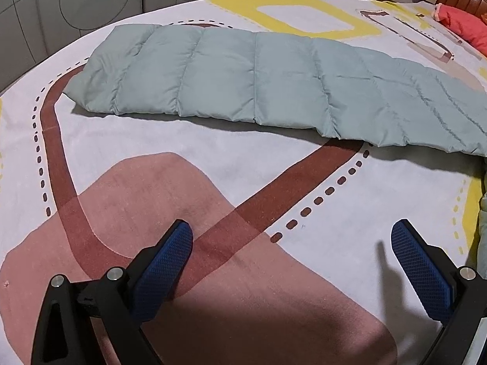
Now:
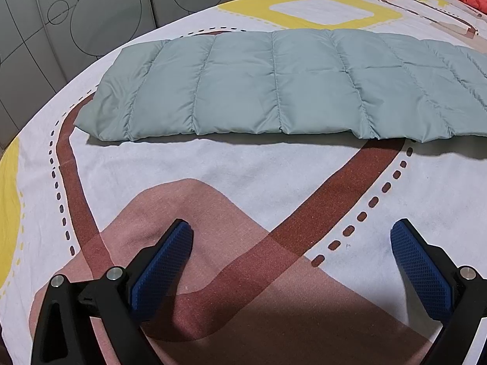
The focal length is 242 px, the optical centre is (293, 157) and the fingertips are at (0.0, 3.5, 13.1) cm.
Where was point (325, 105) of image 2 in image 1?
[295, 104]
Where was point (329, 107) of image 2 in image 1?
[299, 106]
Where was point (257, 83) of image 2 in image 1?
[237, 77]
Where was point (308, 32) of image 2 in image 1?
[289, 37]
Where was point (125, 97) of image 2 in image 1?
[114, 73]
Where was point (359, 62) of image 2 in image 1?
[331, 71]
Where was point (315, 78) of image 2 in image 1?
[289, 80]
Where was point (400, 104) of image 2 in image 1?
[363, 111]
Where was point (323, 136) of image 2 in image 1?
[290, 130]
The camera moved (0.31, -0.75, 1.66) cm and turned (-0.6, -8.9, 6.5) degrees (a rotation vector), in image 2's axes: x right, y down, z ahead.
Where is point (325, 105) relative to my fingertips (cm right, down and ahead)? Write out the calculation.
Match in image 1: (295, 104)
Lens distortion: small
With the camera's turn undone = (295, 104) rotated by (0.6, 8.9, -6.5) degrees = (327, 99)
Parallax in y = 99 - 105 = -6 px, too small to triangulate
Depth by eye ~ 14.0 cm
Right of the camera = (x - centre x) * depth / focal length = (325 - 293) * 14.0 / 242 = 1.9 cm
Down from the camera = (y - centre y) * depth / focal length = (105 - 157) * 14.0 / 242 = -3.0 cm
From the fingertips = (right, down, depth) - fingertips = (1.9, -3.0, 14.0) - (0.0, 3.5, 13.1) = (1.9, -6.5, 0.9) cm
Between the fingers? no
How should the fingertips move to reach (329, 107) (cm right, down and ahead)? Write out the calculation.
Match in image 1: (299, 106)
Lens distortion: small
With the camera's turn undone = (299, 106) rotated by (0.6, 8.9, -6.5) degrees = (331, 100)
Parallax in y = 100 - 107 = -7 px, too small to triangulate
Depth by eye ~ 13.9 cm
Right of the camera = (x - centre x) * depth / focal length = (329 - 293) * 13.9 / 242 = 2.1 cm
Down from the camera = (y - centre y) * depth / focal length = (107 - 157) * 13.9 / 242 = -2.9 cm
From the fingertips = (right, down, depth) - fingertips = (2.1, -2.9, 13.9) - (0.0, 3.5, 13.1) = (2.1, -6.4, 0.8) cm
Between the fingers? no
